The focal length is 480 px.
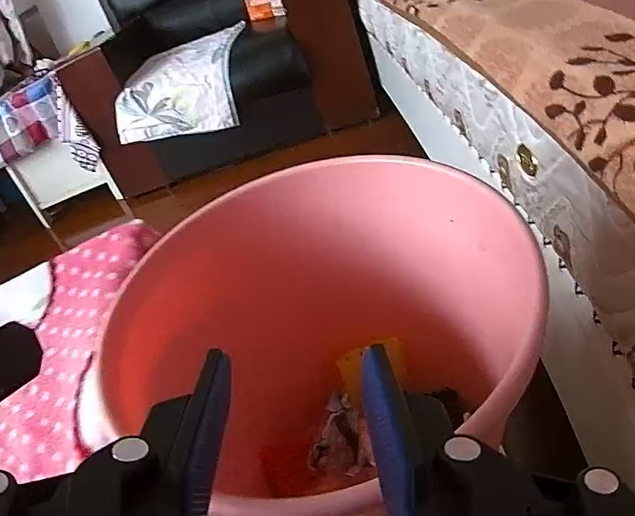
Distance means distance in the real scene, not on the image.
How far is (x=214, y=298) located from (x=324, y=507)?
18.9cm

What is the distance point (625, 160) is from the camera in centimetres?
27.5

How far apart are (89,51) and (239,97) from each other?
0.491 meters

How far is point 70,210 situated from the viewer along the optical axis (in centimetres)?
171.3

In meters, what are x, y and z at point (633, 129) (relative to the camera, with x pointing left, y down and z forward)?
(-0.226, -0.088, 0.276)

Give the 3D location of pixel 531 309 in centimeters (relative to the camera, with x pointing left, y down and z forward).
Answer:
(-8.3, 2.1, 17.1)

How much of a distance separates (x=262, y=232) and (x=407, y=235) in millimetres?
95

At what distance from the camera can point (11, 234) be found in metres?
1.764

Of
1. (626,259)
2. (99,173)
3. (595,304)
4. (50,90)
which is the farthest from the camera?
(99,173)

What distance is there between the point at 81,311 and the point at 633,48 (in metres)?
0.512

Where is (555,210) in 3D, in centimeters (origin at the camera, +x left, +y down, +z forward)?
(-23.8, -4.6, 43.2)

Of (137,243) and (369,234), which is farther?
(137,243)

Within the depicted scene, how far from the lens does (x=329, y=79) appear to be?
1338 mm

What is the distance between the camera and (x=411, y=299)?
333mm

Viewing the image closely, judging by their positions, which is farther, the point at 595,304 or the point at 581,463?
the point at 581,463

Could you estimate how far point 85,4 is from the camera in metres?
1.631

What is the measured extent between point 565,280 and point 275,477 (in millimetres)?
346

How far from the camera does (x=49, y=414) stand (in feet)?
0.813

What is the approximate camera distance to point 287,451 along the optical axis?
355mm

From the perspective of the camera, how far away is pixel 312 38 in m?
1.254

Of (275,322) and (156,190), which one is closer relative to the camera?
(275,322)

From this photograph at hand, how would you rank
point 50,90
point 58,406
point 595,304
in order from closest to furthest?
point 58,406 → point 595,304 → point 50,90

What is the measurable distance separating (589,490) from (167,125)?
1.419 m
